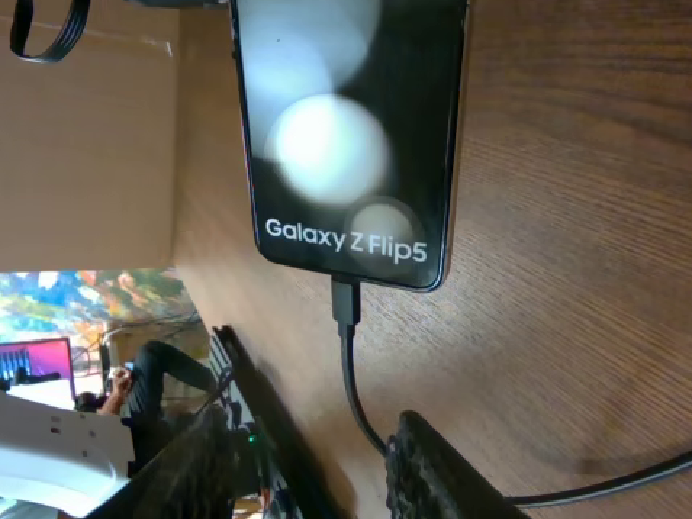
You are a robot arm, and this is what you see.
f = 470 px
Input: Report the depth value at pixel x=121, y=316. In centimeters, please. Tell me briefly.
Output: Pixel x=121, y=316 appears at a camera distance of 242.7 cm.
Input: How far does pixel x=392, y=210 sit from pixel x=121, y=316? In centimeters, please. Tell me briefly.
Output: Pixel x=121, y=316 and pixel x=392, y=210 sit about 260.1 cm from each other.
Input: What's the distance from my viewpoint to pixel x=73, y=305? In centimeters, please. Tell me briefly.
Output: Pixel x=73, y=305 has a depth from the camera of 229.1 cm.
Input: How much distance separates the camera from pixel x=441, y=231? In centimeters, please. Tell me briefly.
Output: The camera is separated from pixel x=441, y=231 by 14.4 cm.
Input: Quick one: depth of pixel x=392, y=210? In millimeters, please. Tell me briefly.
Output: From where the picture was taken, pixel x=392, y=210 is about 148 mm away.
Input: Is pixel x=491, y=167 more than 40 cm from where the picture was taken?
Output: no
